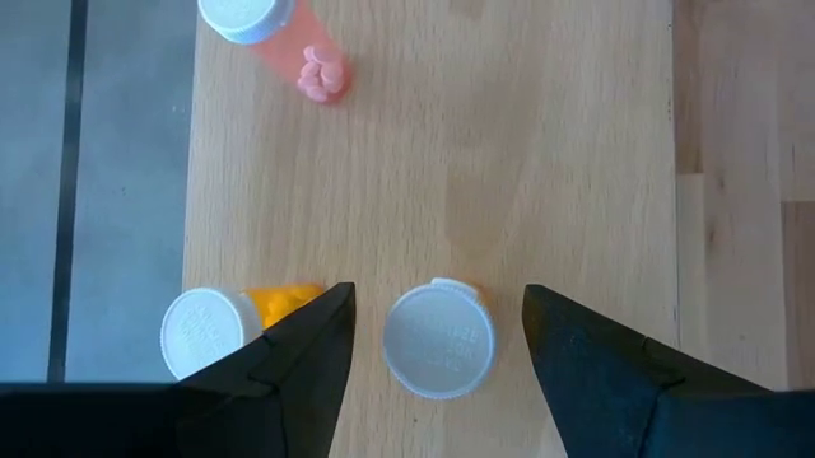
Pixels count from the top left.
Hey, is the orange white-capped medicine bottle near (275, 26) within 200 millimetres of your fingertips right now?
Yes.

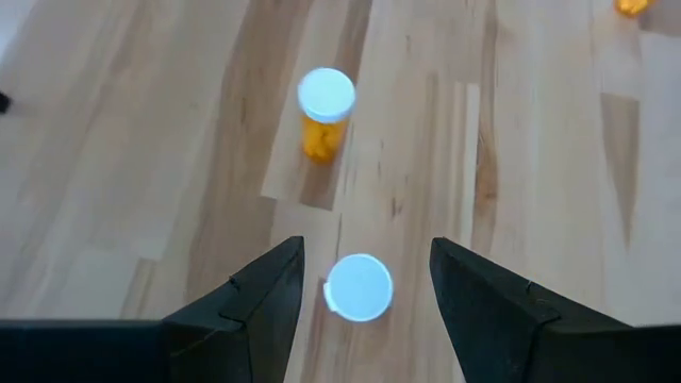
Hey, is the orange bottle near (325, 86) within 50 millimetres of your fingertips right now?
No.

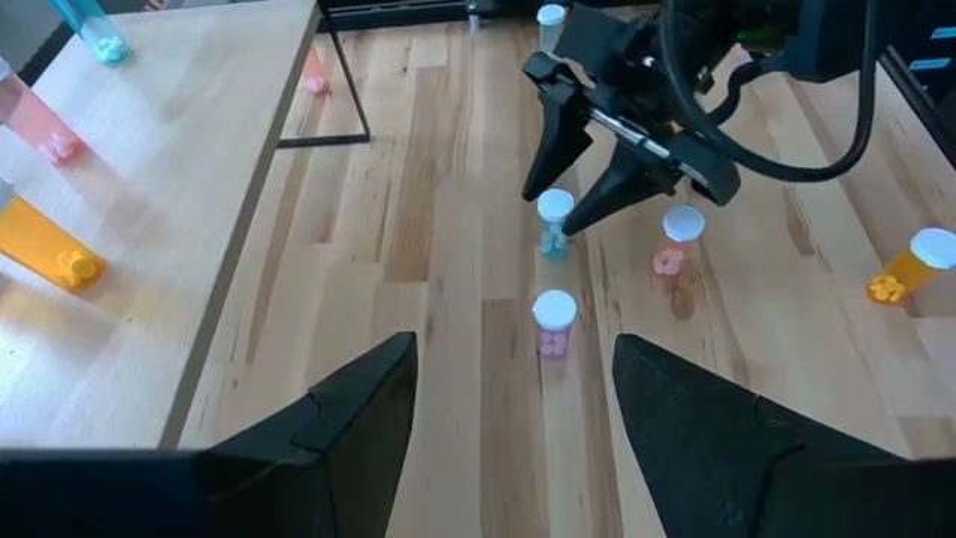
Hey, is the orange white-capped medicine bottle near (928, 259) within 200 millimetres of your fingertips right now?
No.

